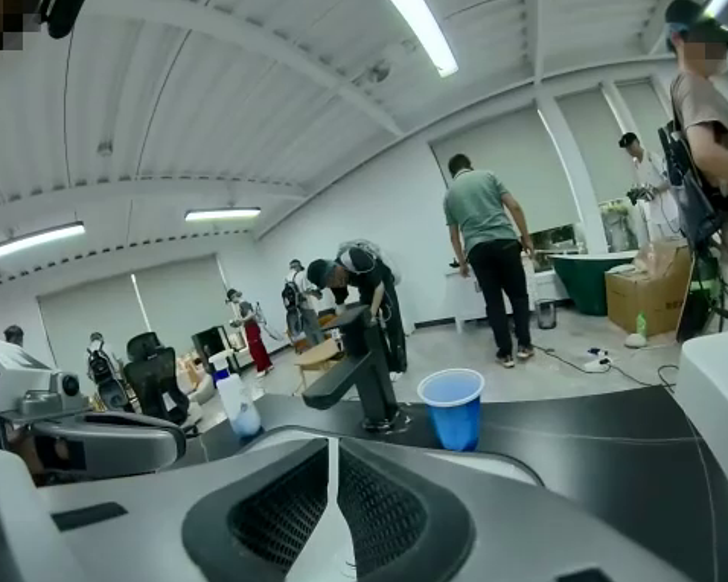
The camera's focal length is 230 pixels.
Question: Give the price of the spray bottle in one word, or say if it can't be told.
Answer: Unknown

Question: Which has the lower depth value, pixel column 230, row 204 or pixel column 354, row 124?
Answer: pixel column 354, row 124

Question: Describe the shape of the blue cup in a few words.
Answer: Round, tapering toward the base

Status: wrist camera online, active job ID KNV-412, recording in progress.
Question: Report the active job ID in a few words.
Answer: KNV-412

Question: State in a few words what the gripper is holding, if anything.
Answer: Nothing clearly held

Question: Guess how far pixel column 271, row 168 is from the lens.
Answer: about 3.03 m

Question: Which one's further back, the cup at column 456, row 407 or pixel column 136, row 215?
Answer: pixel column 136, row 215

